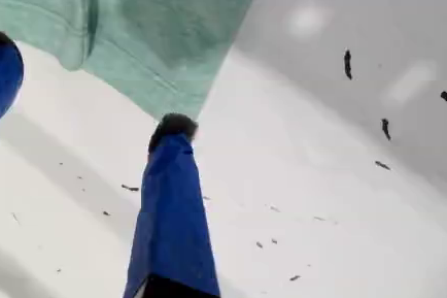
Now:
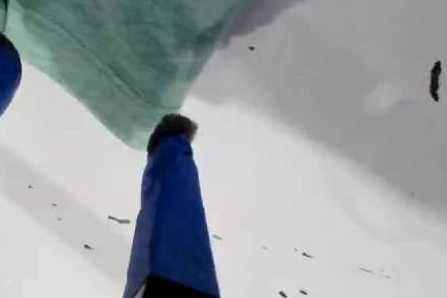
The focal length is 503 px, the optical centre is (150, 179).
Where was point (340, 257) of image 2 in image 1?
[300, 207]
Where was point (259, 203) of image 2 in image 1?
[236, 165]
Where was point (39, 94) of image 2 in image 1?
[69, 81]
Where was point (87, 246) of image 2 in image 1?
[105, 213]
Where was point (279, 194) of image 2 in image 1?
[251, 156]
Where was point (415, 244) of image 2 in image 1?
[353, 193]
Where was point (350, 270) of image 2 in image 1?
[309, 219]
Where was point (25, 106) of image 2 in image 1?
[57, 92]
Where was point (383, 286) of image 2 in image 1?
[334, 231]
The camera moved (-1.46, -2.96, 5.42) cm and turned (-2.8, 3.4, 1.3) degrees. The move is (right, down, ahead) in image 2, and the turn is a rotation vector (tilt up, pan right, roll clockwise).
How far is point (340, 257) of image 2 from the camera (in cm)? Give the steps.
Match in image 1: (300, 207)
Lens distortion: small
With the camera's turn undone = (300, 207) rotated by (2.8, -3.4, -1.3) degrees = (268, 179)
Parallax in y = 179 - 257 = -78 px
Pixels from centre = 179 - 179 = 0 px
Depth = (focal length * move down - pixels from centre * move ahead) / parallax = (503 * (-2.96) - 0 * 5.42) / (-78) = (-1488.88 - 0) / (-78) = -1488.88 / (-78) = 19.1 cm
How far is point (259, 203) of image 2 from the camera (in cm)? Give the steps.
Match in image 1: (236, 165)
Lens distortion: small
With the camera's turn undone = (236, 165) rotated by (2.8, -3.4, -1.3) degrees = (205, 139)
Parallax in y = 139 - 203 = -64 px
Pixels from centre = 139 - 179 = -40 px
Depth = (focal length * move down - pixels from centre * move ahead) / parallax = (503 * (-2.96) - (-40) * 5.42) / (-64) = (-1488.88 - (-216.8)) / (-64) = -1272.08 / (-64) = 19.9 cm
